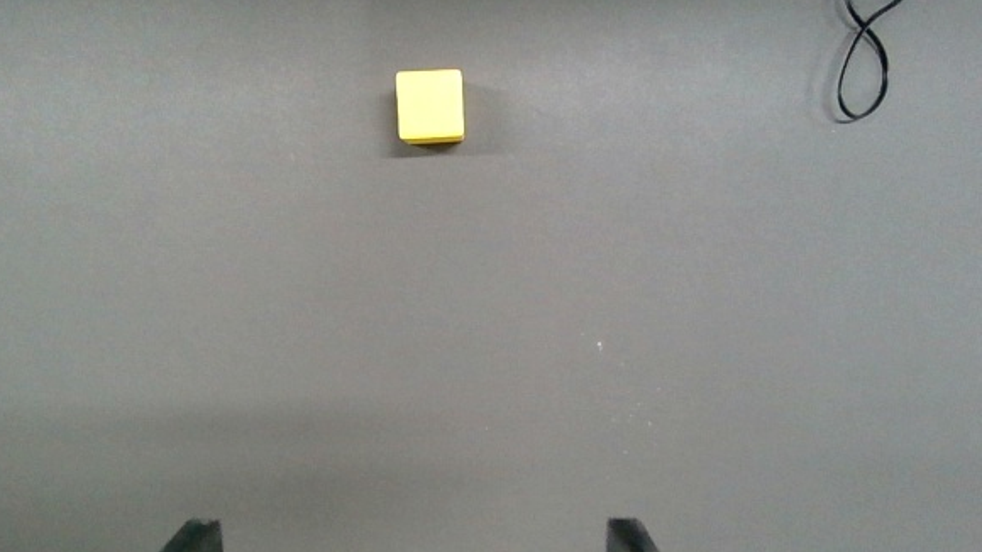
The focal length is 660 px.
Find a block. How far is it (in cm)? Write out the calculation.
Position in the image: (430, 105)
Edges: (429, 70), (432, 145)
Apparent size = √((432 − 429)² + (145 − 70)²) = 75 px
True size ≈ 5.5 cm
Depth = focal length × true size ÷ apparent size = 660 × 5.5 ÷ 75 = 48.4 cm
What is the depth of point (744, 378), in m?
0.572
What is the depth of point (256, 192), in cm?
56.1
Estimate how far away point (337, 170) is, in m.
0.556
